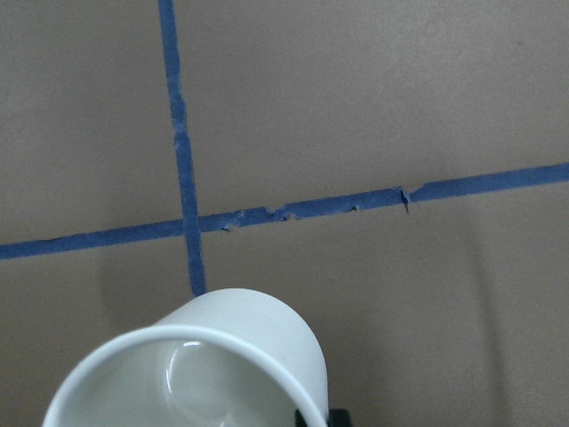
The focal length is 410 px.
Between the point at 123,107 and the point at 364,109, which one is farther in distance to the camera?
the point at 123,107

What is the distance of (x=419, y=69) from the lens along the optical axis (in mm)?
235

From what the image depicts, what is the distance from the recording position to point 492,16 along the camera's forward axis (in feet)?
0.757

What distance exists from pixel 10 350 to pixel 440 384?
261 millimetres

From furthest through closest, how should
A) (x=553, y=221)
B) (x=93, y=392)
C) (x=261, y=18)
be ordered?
(x=261, y=18) → (x=553, y=221) → (x=93, y=392)

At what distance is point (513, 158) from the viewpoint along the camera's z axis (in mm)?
223

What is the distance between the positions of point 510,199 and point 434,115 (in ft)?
0.203

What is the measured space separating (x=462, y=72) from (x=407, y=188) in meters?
0.072

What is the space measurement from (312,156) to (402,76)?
68 millimetres

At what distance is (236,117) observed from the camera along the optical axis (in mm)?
249

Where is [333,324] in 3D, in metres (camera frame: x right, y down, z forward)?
(0.027, 0.063, 0.231)

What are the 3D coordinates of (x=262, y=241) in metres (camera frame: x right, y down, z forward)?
(-0.013, 0.017, 0.240)

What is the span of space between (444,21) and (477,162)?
0.272 feet

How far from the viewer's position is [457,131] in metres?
0.229

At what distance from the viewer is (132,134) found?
0.847ft

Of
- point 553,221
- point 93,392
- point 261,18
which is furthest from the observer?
point 261,18

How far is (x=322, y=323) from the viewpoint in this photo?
0.232 m

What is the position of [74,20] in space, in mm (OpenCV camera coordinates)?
(-139, -126, 270)

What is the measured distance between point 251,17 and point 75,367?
24.1 cm

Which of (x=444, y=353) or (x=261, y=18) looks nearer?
(x=444, y=353)

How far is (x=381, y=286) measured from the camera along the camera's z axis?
8.99 inches

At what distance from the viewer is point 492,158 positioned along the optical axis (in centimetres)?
22.5

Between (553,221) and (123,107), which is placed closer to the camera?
(553,221)
